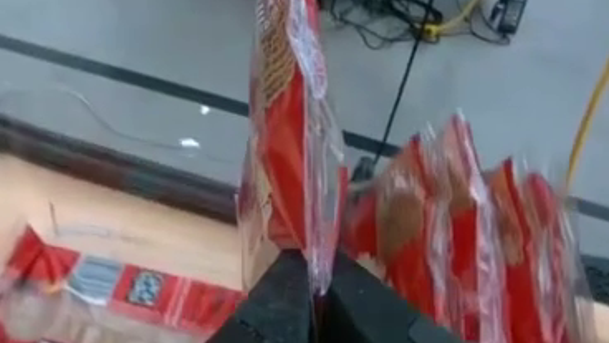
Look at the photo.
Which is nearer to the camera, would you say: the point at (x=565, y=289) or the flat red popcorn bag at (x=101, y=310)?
the point at (x=565, y=289)

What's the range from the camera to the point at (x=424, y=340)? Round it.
3 in

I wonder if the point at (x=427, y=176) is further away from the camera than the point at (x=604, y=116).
no

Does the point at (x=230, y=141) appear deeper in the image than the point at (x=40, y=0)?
no

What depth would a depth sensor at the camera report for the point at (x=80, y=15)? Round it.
78 in

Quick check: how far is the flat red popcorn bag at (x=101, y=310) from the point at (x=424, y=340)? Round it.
10 in

